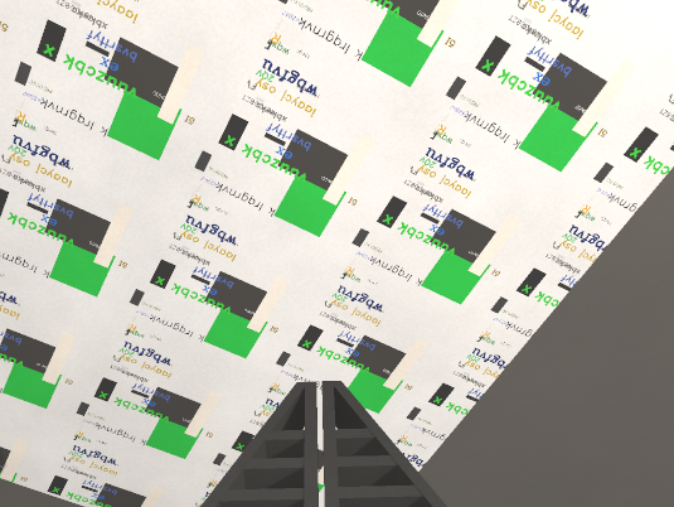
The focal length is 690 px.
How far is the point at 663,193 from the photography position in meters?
0.206

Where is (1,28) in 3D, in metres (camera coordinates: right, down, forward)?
(-0.087, -0.058, 0.178)

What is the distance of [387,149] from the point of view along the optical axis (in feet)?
0.646

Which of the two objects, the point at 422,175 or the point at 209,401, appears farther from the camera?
the point at 209,401

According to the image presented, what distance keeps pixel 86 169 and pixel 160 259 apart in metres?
0.034

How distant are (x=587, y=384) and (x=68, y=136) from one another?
0.187 metres

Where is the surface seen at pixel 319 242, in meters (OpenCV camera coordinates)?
(-0.005, -0.003, 0.210)

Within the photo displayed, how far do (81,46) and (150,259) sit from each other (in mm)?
65

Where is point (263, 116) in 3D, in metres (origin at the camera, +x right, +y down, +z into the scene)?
(-0.020, -0.038, 0.191)

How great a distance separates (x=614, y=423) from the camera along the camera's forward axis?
0.250m

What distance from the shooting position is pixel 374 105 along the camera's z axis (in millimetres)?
191

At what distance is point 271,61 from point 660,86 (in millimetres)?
107

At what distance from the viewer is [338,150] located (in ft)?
0.645

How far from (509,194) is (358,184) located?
1.78 inches

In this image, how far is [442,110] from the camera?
19.2 cm

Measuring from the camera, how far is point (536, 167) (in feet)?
0.659

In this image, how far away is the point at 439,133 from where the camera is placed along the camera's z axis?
0.195m

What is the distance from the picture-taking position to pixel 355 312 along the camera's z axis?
22.3 centimetres
